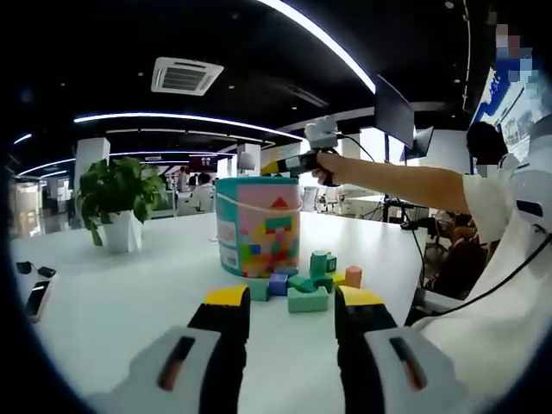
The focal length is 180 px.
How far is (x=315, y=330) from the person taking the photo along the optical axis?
203 mm

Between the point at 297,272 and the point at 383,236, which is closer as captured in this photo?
the point at 297,272

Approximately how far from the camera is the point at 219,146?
5981mm

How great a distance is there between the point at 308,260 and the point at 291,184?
0.205 meters

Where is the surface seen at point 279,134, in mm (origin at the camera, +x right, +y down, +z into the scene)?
(-282, -2412, 5458)

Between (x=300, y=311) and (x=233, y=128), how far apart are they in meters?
5.704

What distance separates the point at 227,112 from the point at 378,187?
4.545 meters

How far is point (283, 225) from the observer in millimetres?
353

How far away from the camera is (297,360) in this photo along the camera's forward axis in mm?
154

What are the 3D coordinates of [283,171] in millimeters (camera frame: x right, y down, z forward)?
(-10, -84, 390)

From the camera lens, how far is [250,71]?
231.4cm

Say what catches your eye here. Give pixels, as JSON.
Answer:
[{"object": "white tabletop", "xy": [112, 302]}]

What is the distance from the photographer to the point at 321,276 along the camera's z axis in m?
0.304

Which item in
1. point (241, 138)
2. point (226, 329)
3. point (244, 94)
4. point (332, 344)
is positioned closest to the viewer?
point (226, 329)

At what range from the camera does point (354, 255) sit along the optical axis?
0.466m

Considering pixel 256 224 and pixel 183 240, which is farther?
pixel 183 240

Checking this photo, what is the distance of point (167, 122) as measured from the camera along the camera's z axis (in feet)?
11.777

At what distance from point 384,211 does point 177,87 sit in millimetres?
2986
